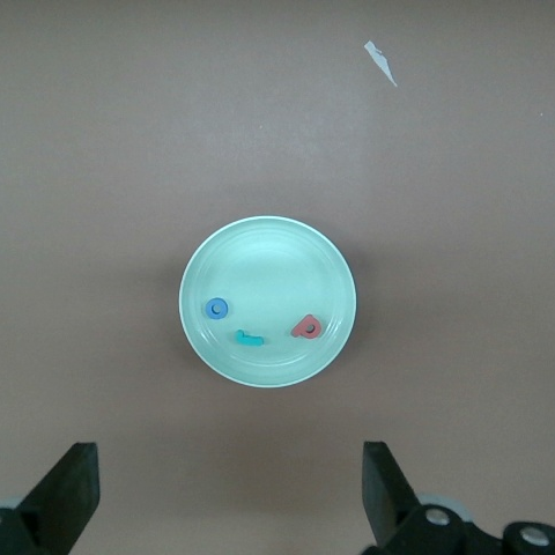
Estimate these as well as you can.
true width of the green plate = 20 centimeters.
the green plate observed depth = 52 centimeters.
